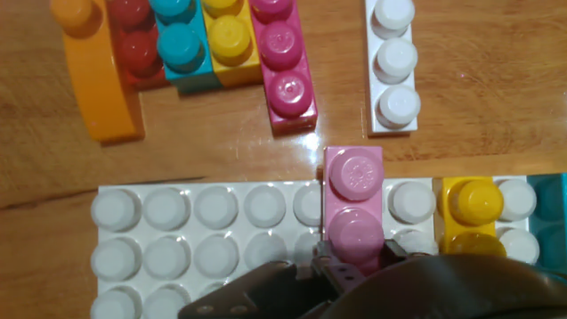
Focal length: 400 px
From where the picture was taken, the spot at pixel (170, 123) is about 11.7in away.
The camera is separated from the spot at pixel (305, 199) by 10.0in.
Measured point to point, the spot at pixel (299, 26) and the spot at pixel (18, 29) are 8.4in apart.
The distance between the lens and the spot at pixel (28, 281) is 11.4in.
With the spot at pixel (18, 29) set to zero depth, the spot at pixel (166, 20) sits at -1.9in.
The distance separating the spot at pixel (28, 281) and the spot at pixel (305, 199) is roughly 8.2in.
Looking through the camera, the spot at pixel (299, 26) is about 10.4in away.
